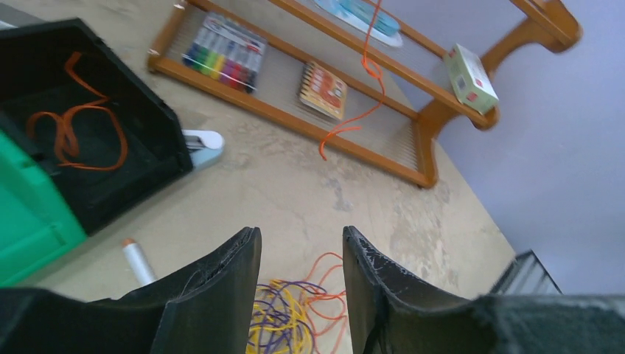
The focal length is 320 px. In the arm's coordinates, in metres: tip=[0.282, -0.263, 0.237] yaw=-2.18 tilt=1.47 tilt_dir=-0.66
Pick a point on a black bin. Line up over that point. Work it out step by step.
Black bin: at (40, 88)
Spot straight below the gripper: (200, 324)
Error right in the picture ≈ -0.213 m
Error up in the picture ≈ 0.206 m
Picture right, in the arm's axes = (cos(yaw), sin(yaw)) = (cos(-2.18), sin(-2.18)) = (-0.572, -0.820)
Picture up, in the arm's axes = (-sin(yaw), cos(yaw)) = (0.820, -0.572)
Move = error right · picture right + error up · picture up = -0.213 · (-0.572, -0.820) + 0.206 · (0.820, -0.572) = (0.291, 0.057) m
Target = tip + move = (0.282, -0.263) + (0.291, 0.057) = (0.573, -0.206) m
Length of the move = √(0.291² + 0.057²) = 0.297 m
Lined up already (within 0.02 m)? 0.297 ≥ 0.02, so no
